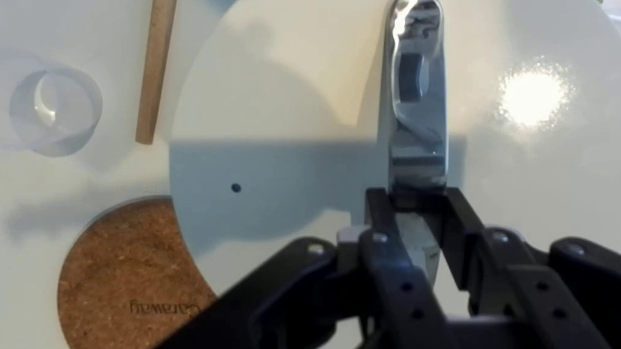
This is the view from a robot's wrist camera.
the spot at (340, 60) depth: 17.6 cm
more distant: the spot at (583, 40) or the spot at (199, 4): the spot at (199, 4)
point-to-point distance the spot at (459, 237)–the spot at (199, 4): 29.6 cm
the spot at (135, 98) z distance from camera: 36.7 cm
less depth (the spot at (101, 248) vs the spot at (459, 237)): the spot at (459, 237)
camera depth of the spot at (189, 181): 19.3 cm
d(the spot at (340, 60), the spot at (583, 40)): 9.6 cm
